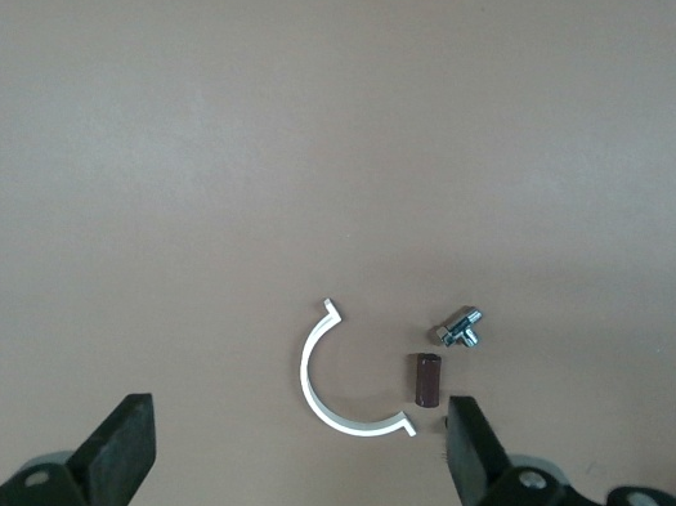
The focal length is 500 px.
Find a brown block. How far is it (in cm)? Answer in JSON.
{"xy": [430, 381], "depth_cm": 61.2}
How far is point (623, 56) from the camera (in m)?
0.61
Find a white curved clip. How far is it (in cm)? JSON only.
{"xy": [307, 374], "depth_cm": 62.8}
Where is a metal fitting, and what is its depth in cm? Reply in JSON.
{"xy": [461, 330], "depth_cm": 61.0}
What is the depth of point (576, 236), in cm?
62.5
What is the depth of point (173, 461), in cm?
63.4
